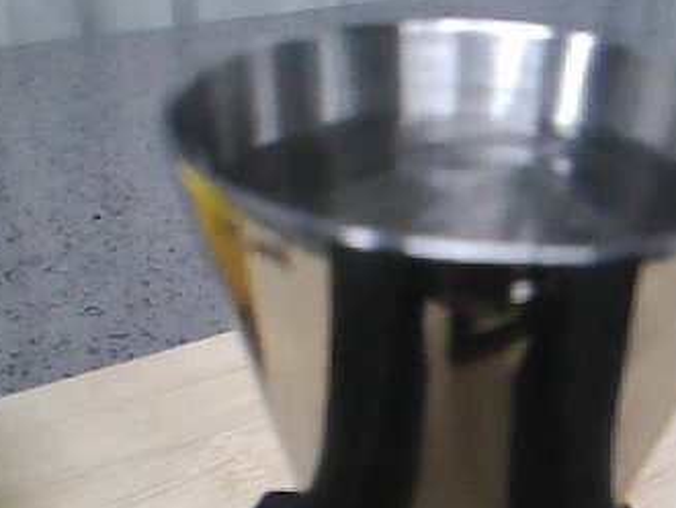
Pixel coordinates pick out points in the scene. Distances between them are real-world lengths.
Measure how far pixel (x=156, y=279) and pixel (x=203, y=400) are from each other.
Approximately 94 millimeters.
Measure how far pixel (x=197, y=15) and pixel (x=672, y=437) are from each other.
Approximately 444 millimeters.
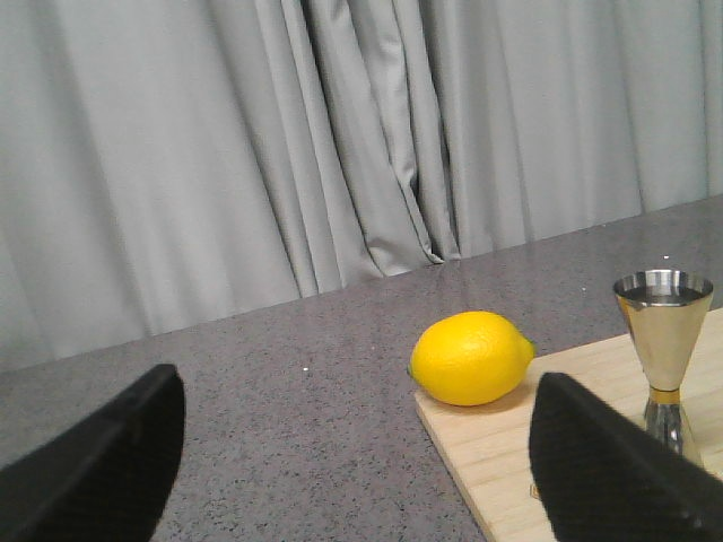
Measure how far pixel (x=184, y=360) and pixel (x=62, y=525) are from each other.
Approximately 595 millimeters.
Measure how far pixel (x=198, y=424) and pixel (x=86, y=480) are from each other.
Approximately 457 millimeters.
